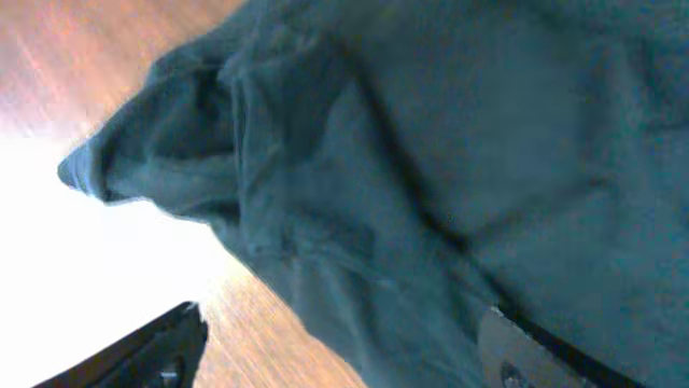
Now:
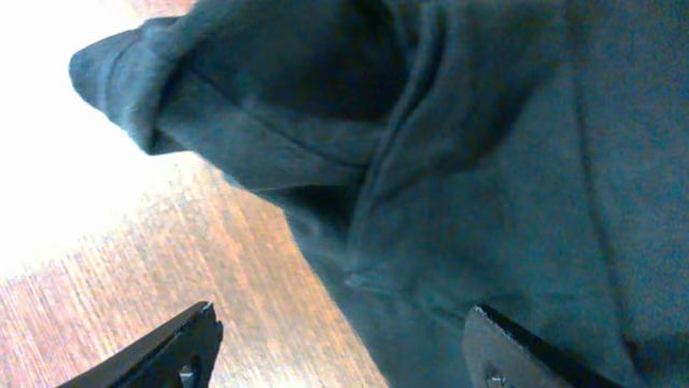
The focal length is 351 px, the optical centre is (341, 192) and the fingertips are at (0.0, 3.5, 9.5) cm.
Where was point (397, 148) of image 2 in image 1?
[246, 157]
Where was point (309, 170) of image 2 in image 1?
[196, 187]
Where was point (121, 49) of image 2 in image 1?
[78, 152]
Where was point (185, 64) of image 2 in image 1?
[114, 150]
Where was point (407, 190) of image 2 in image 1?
[266, 181]
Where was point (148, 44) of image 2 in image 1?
[88, 145]
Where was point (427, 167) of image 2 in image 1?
[269, 163]
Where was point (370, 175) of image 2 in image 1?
[239, 179]
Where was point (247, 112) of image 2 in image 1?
[149, 164]
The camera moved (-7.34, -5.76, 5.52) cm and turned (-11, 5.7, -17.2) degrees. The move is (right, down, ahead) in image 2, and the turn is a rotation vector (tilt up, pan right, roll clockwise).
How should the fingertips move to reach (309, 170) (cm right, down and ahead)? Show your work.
Match in image 1: (196, 187)
Lens distortion: small
With the camera's turn undone = (196, 187) rotated by (11, -5.7, 17.2) degrees = (167, 65)
Parallax in x = 167 - 309 = -142 px
Pixels from centre = 167 - 341 = -174 px
Depth = (focal length * move right - pixels from centre * move ahead) / parallax = (351 * (-7.34) - (-174) * 5.52) / (-142) = (-2576.34 - (-960.48)) / (-142) = -1615.86 / (-142) = 11.4 cm
Right of the camera = (x - centre x) * depth / focal length = (309 - 341) * 11.4 / 351 = -1.0 cm
Down from the camera = (y - centre y) * depth / focal length = (170 - 192) * 11.4 / 351 = -0.7 cm
Offset = (right, down, depth) - fingertips = (-1.0, -0.7, 11.4) - (0.0, 3.5, 9.5) = (-1.0, -4.2, 1.9) cm
If I closed now, would that point be between the fingertips? no
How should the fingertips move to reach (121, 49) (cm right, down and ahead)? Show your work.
Match in image 1: (78, 152)
Lens distortion: small
With the camera's turn undone = (78, 152) rotated by (11, -5.7, 17.2) degrees = (37, -20)
Parallax in x = 37 - 121 = -84 px
Pixels from centre = 37 - 341 = -304 px
Depth = (focal length * move right - pixels from centre * move ahead) / parallax = (351 * (-7.34) - (-304) * 5.52) / (-84) = (-2576.34 - (-1678.08)) / (-84) = -898.26 / (-84) = 10.7 cm
Right of the camera = (x - centre x) * depth / focal length = (121 - 341) * 10.7 / 351 = -6.7 cm
Down from the camera = (y - centre y) * depth / focal length = (49 - 192) * 10.7 / 351 = -4.4 cm
Offset = (right, down, depth) - fingertips = (-6.7, -4.4, 10.7) - (0.0, 3.5, 9.5) = (-6.7, -7.9, 1.2) cm
If I closed now, would that point be between the fingertips? no
